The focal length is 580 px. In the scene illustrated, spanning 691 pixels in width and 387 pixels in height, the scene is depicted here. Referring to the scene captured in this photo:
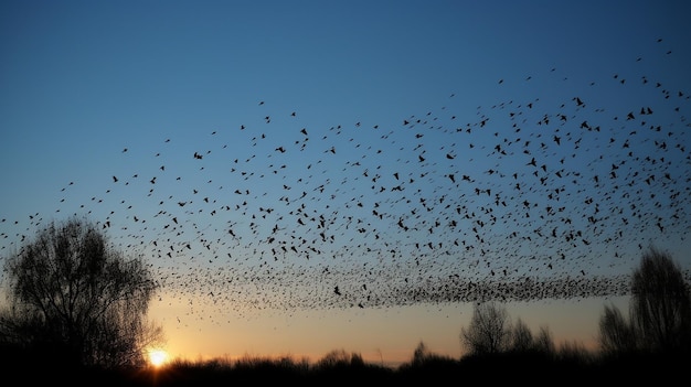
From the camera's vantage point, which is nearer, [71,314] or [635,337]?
[71,314]

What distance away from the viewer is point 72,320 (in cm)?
3628

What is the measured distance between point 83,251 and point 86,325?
186 inches

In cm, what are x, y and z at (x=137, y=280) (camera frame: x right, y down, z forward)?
(-1370, 574, 3825)

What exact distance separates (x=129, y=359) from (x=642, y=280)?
43496 mm

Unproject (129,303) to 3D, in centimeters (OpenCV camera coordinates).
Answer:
(-1404, 718, 3781)

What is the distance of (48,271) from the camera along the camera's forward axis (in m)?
36.4

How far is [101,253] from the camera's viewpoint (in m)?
38.1

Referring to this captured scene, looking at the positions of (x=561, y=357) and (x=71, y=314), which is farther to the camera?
(x=561, y=357)

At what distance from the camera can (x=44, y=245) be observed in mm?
36875

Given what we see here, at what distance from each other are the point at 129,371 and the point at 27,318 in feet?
23.0

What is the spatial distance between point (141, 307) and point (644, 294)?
138 feet

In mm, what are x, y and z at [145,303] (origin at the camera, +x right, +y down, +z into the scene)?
(-13114, 7226, 38031)

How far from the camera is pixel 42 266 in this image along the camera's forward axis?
36.3m

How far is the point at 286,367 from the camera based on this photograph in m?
47.7

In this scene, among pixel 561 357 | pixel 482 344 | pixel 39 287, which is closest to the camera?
pixel 39 287

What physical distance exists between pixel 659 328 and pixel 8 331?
5020 centimetres

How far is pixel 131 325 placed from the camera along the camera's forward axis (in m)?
37.7

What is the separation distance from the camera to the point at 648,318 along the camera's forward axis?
51.0m

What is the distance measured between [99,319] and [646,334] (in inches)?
1751

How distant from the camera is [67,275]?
3675 cm

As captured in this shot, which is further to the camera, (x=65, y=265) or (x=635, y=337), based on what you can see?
(x=635, y=337)

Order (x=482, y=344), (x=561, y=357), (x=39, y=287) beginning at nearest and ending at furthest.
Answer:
1. (x=39, y=287)
2. (x=561, y=357)
3. (x=482, y=344)
